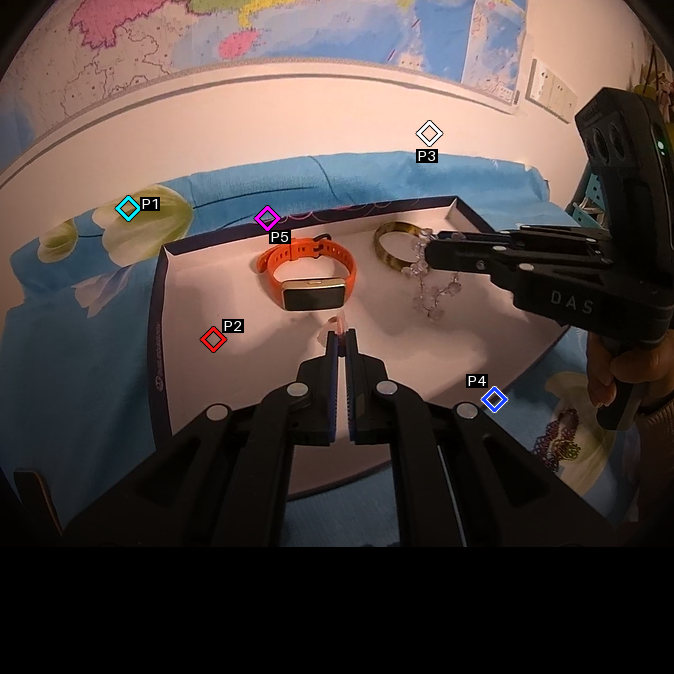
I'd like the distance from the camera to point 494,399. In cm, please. 11.6
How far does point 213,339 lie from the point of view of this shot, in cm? 15.6
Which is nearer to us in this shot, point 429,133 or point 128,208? point 128,208
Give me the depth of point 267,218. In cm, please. 26.8
